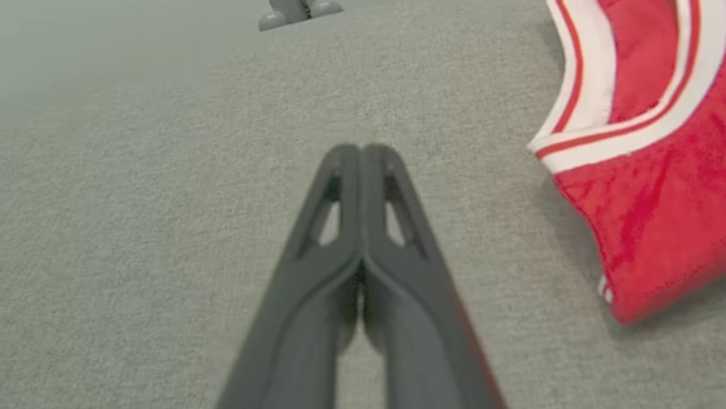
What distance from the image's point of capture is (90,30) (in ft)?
2.667

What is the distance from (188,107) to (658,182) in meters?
0.291

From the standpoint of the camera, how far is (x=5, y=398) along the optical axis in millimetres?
264

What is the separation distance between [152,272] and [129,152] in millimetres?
113

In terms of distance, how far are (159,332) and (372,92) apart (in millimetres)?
165

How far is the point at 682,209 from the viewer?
19.4 centimetres

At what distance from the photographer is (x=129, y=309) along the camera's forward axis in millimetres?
277

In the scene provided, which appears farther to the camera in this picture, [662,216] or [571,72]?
[571,72]

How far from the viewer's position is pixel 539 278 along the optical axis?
22.9cm

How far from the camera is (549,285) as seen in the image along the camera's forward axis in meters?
0.226

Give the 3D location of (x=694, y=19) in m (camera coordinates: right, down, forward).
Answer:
(0.120, -0.066, 0.219)

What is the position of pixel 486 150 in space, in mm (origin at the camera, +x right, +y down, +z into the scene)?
(55, -24, 281)

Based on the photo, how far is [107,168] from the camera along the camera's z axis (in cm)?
36.5

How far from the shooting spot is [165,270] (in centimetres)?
28.7

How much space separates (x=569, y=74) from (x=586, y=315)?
0.102 meters

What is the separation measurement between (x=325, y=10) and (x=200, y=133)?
1.473 ft

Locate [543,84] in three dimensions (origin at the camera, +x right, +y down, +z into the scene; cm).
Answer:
(8.9, -5.9, 30.5)

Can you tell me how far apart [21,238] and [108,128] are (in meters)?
0.099

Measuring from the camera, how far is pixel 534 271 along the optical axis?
0.231 metres

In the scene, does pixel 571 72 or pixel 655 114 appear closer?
pixel 655 114
